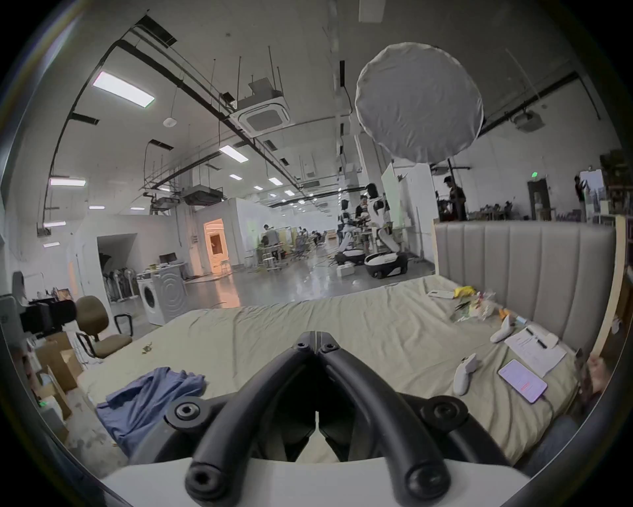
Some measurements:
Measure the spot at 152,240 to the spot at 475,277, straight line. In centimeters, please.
835.9 centimeters.
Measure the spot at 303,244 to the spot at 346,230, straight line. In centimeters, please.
308.9 centimeters.
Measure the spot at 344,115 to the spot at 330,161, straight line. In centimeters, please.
249.4 centimeters.
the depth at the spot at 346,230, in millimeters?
4161 millimeters.
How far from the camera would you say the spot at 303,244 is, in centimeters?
701.9 centimeters.
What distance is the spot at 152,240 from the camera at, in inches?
206.8 inches.
